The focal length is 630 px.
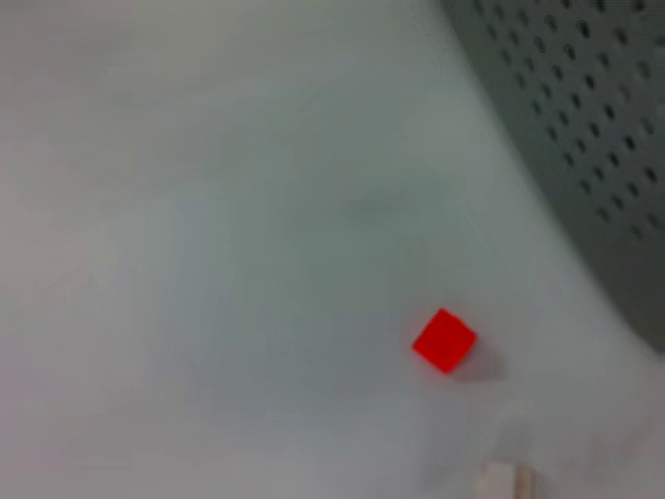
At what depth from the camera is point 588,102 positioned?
0.182m

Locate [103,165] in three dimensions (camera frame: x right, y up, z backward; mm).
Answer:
(-93, 34, -251)

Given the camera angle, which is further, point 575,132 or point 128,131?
point 128,131

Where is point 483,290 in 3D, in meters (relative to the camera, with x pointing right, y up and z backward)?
(0.054, -0.014, -0.236)

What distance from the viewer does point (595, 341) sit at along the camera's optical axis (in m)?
0.230

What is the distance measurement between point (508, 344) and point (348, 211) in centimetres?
7.8

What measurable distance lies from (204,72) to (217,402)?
0.440 ft

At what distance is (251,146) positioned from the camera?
0.253m

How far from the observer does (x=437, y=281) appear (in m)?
0.237

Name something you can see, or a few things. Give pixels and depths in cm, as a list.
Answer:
- red block [446,339]: 22.5 cm
- bin wall [582,125]: 19.0 cm
- white block [504,481]: 21.0 cm

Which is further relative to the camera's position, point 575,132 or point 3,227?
point 3,227

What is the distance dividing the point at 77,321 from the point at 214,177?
74mm

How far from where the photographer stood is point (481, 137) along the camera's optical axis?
25.3 centimetres

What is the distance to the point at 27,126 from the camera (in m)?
0.256

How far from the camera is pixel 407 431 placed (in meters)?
0.222

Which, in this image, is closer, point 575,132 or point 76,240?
point 575,132

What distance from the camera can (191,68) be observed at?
263mm

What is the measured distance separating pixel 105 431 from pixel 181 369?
0.033 m
